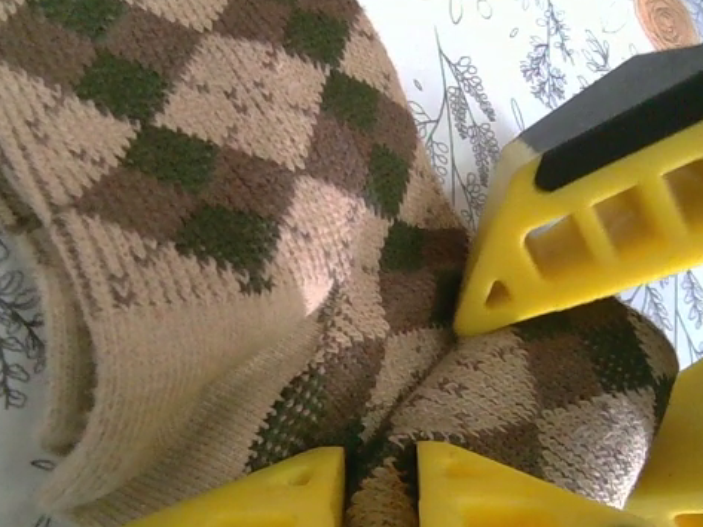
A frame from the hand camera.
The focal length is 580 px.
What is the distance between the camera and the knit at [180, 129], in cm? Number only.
8.7

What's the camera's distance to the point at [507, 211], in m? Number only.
0.095

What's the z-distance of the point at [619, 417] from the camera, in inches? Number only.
3.9

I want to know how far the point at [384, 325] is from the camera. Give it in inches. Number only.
4.0

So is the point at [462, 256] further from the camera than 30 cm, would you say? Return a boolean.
false

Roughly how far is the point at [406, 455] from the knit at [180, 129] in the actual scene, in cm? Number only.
6.0

